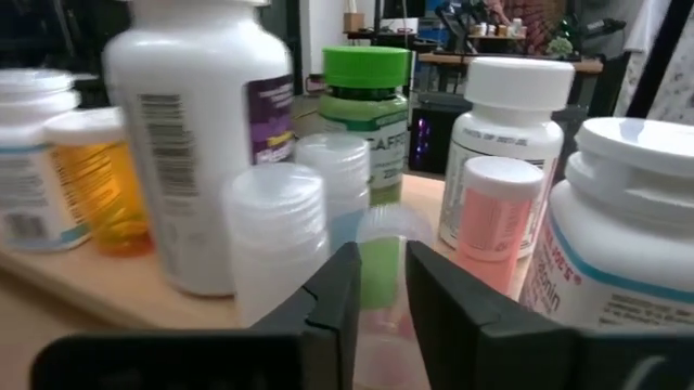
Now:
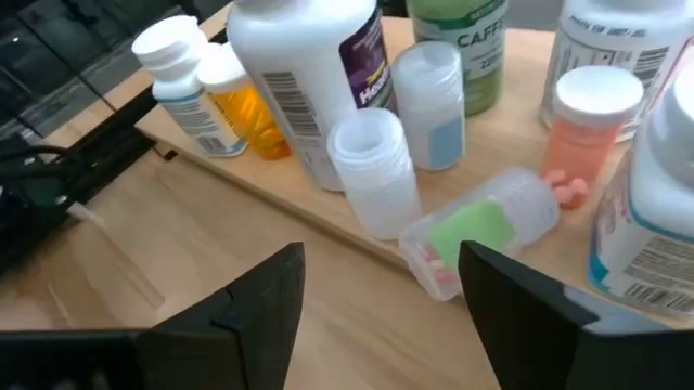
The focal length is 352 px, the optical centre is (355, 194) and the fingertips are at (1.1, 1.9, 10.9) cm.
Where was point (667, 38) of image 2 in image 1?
[545, 149]
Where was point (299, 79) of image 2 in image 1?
[188, 109]
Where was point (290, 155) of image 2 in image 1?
[147, 253]
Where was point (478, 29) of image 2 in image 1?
[382, 136]
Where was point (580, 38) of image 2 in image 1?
[474, 146]
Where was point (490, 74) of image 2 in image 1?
[392, 187]
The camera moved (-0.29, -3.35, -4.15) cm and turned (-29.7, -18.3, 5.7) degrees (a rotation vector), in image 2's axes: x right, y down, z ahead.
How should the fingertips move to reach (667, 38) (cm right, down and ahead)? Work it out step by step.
Same point in image 1: (545, 149)
Lens distortion: small
With the camera's turn undone = (545, 149) rotated by (29.7, 18.3, -5.7) degrees = (814, -178)
Parallax in y = -178 - 38 = -216 px
Pixels from centre = -178 - 194 = -372 px
Depth = (focal length · move down - pixels from centre · move ahead) / parallax = (352 · (-3.35) - (-372) · (-4.15)) / (-216) = (-1179.2 - 1543.8) / (-216) = -2723 / (-216) = 12.6 cm
Right of the camera ≈ 11.3 cm
Down from the camera ≈ -5.7 cm
Offset = (right, down, depth) - fingertips = (11.3, -5.7, 12.6) - (1.1, 1.9, 10.9) = (10.2, -7.6, 1.7) cm
Is that point where the fingertips would close? no
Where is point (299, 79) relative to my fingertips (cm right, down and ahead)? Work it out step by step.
Same point in image 1: (188, 109)
Lens distortion: small
With the camera's turn undone = (188, 109) rotated by (29.7, 18.3, -5.7) degrees = (267, -94)
Parallax in y = -94 - 79 = -173 px
Pixels from centre = -94 - 194 = -288 px
Depth = (focal length · move down - pixels from centre · move ahead) / parallax = (352 · (-3.35) - (-288) · (-4.15)) / (-173) = (-1179.2 - 1195.2) / (-173) = -2374.4 / (-173) = 13.7 cm
Right of the camera = (x - centre x) · depth / focal length = (299 - 355) · 13.7 / 352 = -2.2 cm
Down from the camera = (y - centre y) · depth / focal length = (79 - 194) · 13.7 / 352 = -4.5 cm
Offset = (right, down, depth) - fingertips = (-2.2, -4.5, 13.7) - (1.1, 1.9, 10.9) = (-3.3, -6.4, 2.8) cm
Is that point where the fingertips would close? no
